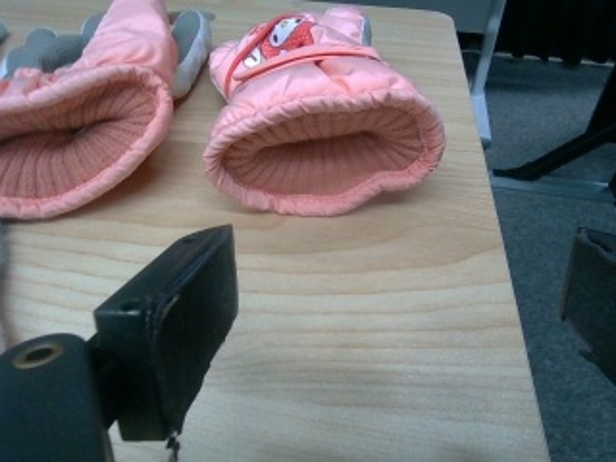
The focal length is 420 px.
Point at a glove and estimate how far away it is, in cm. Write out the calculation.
Location: (293, 74)
Edges: (204, 156), (405, 78)
Size in the image = sqrt((405 - 204)^2 + (156 - 78)^2) = 216 px
Real size ≈ 8.3 cm
Distance = focal length * real size / size in the image = 420 * 8.3 / 216 = 16.1 cm
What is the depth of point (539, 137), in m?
1.441
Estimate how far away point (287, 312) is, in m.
0.149
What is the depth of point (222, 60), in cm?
24.3
